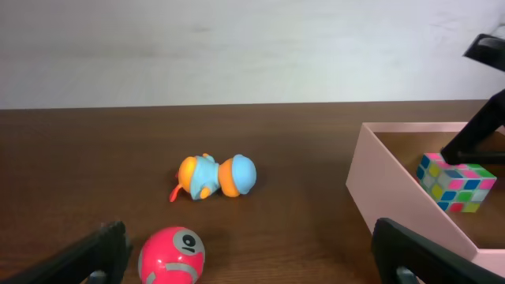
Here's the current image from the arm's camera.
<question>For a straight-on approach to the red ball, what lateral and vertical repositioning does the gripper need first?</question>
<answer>67 mm left, 105 mm down.</answer>
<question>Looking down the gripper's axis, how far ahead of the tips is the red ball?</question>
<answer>Around 80 mm.</answer>
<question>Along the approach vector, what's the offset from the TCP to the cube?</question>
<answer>Around 181 mm.</answer>
